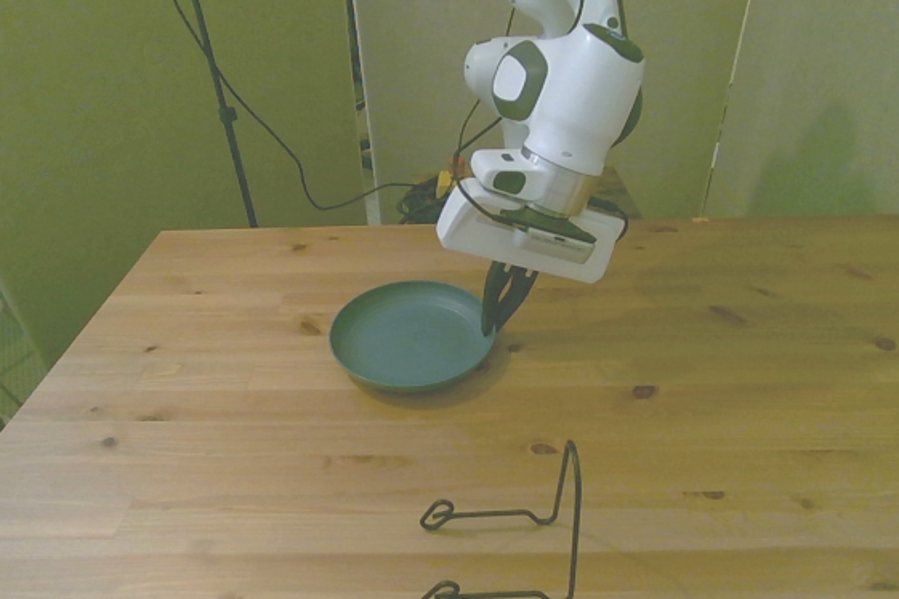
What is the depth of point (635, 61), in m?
0.584
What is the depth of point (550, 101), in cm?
61.1
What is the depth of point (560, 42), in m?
0.630
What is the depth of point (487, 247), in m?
0.668
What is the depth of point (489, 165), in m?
0.627
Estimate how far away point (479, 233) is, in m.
0.658
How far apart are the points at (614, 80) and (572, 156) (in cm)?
7.8
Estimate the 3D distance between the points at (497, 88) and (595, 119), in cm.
13.6
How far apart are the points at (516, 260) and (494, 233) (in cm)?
4.4
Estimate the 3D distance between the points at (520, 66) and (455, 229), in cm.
18.1
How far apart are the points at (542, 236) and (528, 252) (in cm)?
2.3
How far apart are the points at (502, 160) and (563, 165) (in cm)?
6.4
